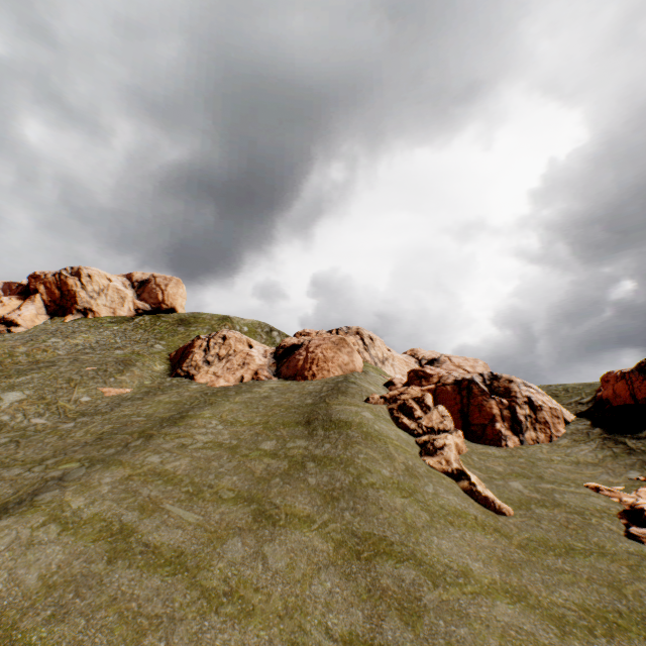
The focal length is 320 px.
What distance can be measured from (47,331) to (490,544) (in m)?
60.1

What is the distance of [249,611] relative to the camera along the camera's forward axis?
8.30m

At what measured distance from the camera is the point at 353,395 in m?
24.4

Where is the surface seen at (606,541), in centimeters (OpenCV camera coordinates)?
(1033, 798, 1179)

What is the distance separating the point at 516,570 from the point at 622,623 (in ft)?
8.24

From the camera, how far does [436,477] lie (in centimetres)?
1521

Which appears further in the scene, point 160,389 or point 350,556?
point 160,389

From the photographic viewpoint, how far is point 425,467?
52.3ft

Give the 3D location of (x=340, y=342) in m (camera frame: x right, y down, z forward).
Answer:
(1.86, 2.08, 34.09)

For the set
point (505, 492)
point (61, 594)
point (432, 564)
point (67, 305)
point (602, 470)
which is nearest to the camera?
point (61, 594)

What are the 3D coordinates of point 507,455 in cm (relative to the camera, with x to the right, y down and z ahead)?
(1174, 846, 2058)

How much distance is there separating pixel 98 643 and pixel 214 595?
2.54 m

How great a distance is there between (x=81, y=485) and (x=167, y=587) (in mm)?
7094

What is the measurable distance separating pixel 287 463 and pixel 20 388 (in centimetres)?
2644

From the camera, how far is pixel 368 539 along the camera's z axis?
36.0ft

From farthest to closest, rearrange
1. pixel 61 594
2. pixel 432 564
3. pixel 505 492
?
1. pixel 505 492
2. pixel 432 564
3. pixel 61 594

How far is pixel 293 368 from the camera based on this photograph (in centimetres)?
3300

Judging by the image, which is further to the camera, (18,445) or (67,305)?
(67,305)

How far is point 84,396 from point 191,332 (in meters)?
26.4

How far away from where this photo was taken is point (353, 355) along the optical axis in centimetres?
3422

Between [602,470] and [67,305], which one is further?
[67,305]

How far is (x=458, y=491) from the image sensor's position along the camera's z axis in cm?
1466

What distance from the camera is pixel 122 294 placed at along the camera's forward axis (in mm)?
63188
